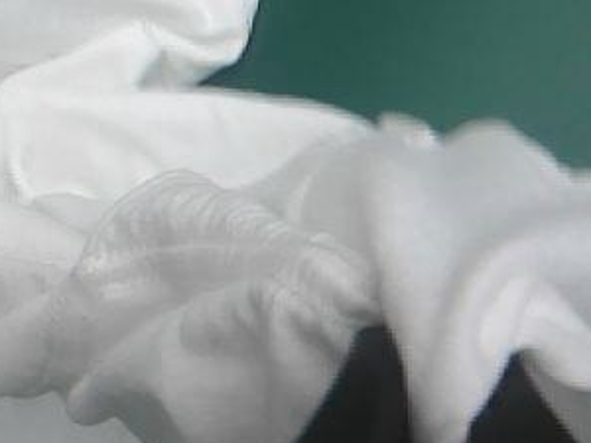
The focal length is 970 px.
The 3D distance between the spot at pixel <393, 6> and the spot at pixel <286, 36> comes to 4.7 centimetres.
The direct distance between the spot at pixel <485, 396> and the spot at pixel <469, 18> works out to 32.1 centimetres.
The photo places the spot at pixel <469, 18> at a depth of 39.8 centimetres.
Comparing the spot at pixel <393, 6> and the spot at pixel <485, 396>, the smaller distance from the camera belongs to the spot at pixel <485, 396>.
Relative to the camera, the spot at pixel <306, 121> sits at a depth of 39.1 centimetres.
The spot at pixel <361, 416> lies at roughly 9.6 centimetres from the camera.
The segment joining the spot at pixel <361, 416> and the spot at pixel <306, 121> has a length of 30.1 centimetres.
